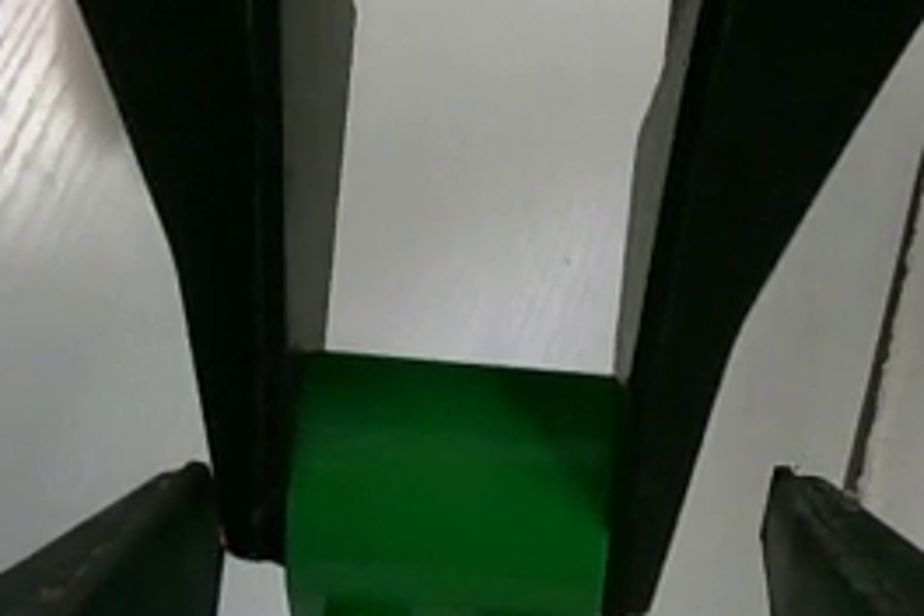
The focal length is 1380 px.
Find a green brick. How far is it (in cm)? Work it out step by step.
Location: (446, 502)
Edge pixels: (289, 549), (603, 574)
Span in pixels = √((603 − 289)² + (574 − 549)²) = 315 px
Physical span ≈ 3.1 cm
Depth = focal length × physical span / span in pixels = 1380 × 3.1 / 315 = 13.6 cm
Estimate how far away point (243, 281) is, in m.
0.119
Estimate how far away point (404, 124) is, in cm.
41.6
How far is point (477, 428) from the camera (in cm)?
13.6
